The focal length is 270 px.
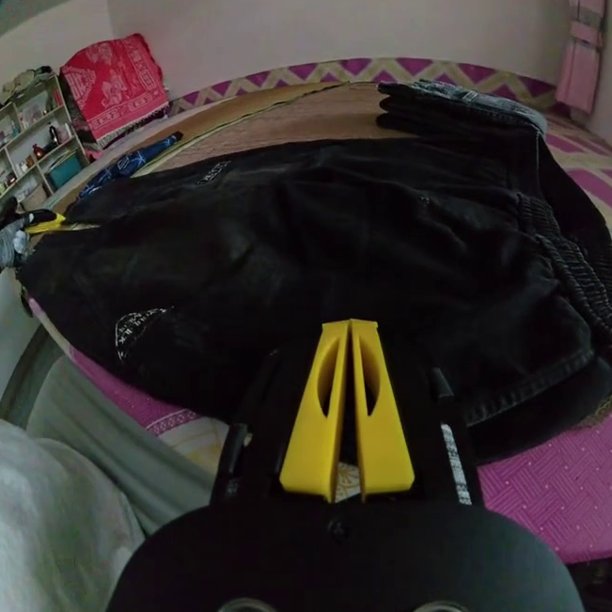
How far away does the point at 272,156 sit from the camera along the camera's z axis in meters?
0.544

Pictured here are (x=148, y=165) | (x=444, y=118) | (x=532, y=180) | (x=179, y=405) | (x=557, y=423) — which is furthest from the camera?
(x=148, y=165)

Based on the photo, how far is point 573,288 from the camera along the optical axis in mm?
189

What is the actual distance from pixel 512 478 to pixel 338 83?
2.482 meters

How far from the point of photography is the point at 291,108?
1087 millimetres

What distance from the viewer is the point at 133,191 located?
2.158ft

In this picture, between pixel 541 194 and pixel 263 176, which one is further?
pixel 263 176

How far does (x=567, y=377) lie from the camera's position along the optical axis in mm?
141

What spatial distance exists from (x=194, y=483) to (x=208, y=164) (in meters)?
0.685

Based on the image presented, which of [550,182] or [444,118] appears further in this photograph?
[444,118]

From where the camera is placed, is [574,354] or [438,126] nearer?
[574,354]

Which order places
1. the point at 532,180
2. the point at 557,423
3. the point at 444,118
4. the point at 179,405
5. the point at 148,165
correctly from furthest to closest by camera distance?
the point at 148,165
the point at 444,118
the point at 532,180
the point at 179,405
the point at 557,423

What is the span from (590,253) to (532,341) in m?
0.202

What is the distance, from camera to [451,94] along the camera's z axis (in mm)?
548

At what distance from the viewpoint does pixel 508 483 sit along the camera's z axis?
13.5cm

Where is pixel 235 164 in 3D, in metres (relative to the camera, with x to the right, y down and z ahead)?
(-0.167, -0.316, 0.562)

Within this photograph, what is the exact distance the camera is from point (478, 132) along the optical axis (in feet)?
1.438

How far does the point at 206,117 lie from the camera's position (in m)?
1.494

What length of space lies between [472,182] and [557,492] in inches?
16.64

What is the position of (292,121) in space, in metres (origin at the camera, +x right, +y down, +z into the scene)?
(-0.071, -0.665, 0.860)

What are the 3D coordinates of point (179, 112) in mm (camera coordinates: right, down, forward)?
(-1599, -2287, 2603)

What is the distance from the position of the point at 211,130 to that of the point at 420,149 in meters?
0.991

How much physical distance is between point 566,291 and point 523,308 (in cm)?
7.5
